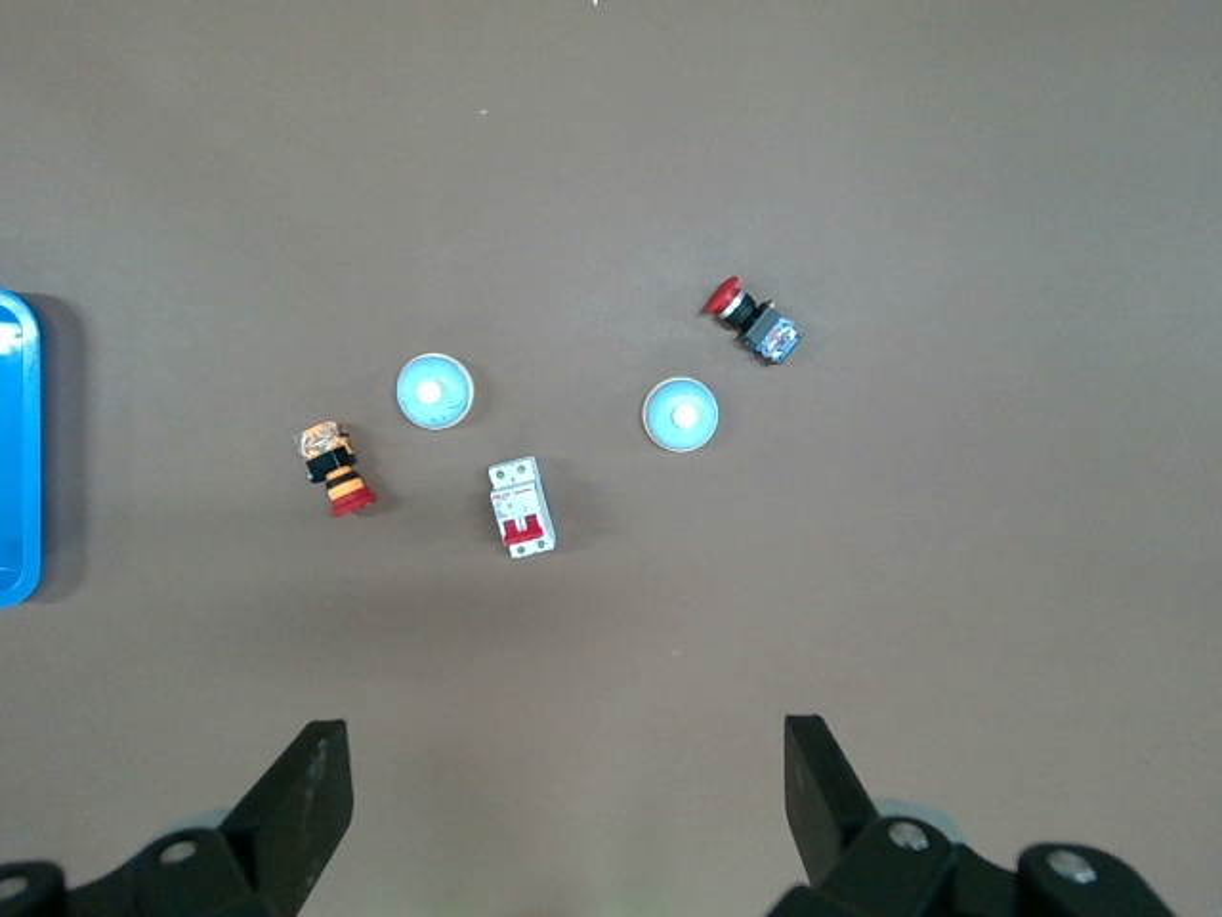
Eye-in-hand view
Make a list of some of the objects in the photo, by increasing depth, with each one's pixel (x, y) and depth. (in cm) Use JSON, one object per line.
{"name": "white circuit breaker", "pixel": [522, 514], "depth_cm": 58.4}
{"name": "blue plastic tray", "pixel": [20, 333], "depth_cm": 59.1}
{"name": "light blue round button", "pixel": [436, 390], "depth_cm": 59.5}
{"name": "light blue round button", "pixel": [680, 413], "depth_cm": 60.6}

